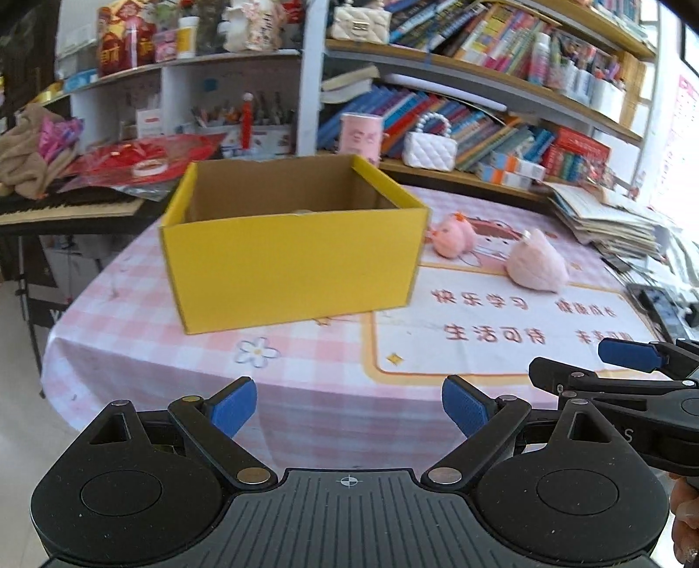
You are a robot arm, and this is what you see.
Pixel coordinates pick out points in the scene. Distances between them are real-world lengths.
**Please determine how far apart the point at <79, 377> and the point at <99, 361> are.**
83 mm

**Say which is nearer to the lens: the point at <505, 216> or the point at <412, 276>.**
The point at <412, 276>

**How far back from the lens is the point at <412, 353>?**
309 mm

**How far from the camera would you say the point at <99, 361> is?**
267 mm

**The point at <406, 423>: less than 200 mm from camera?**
No

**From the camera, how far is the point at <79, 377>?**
295 mm

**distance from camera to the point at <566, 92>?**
538 mm

